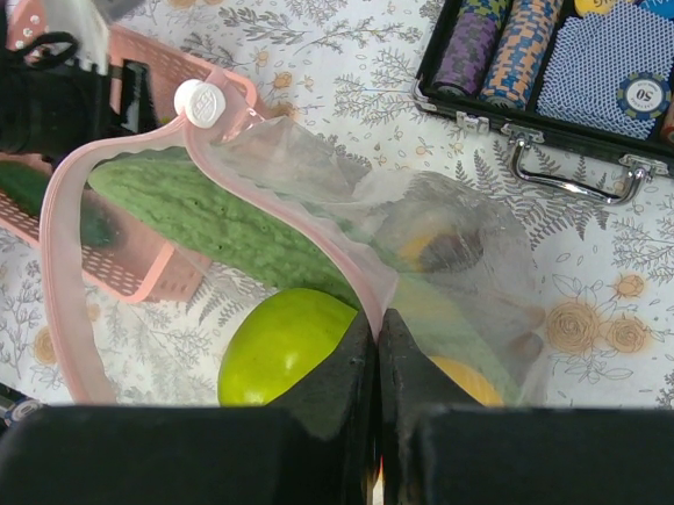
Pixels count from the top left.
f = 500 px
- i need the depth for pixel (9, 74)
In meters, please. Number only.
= 0.328
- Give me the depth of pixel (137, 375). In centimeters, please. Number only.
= 49.8
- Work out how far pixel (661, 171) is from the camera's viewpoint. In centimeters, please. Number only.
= 36.3
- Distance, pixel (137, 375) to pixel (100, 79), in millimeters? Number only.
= 276
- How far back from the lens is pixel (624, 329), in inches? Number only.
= 14.8
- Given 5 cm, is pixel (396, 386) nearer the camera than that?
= No.
